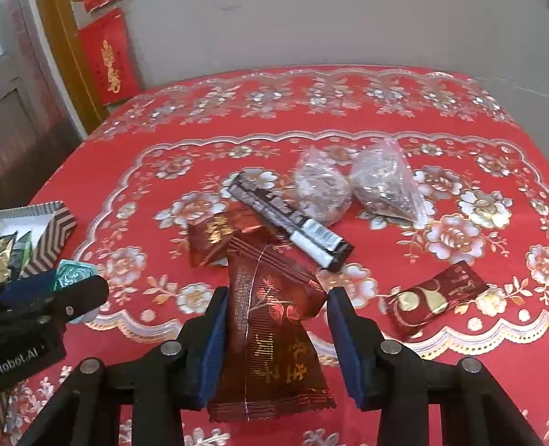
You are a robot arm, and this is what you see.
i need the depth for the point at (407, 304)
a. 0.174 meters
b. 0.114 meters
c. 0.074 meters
a
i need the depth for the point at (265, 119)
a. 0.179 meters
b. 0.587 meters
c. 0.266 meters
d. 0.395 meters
d
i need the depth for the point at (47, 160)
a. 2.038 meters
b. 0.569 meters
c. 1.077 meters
b
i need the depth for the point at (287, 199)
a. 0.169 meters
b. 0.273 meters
b
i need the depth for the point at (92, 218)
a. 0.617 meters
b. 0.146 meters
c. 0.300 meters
c
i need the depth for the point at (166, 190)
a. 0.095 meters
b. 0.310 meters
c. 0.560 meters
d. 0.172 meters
b
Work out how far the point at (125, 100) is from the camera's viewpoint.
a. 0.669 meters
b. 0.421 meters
a
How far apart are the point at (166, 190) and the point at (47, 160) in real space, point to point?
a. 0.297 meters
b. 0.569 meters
b
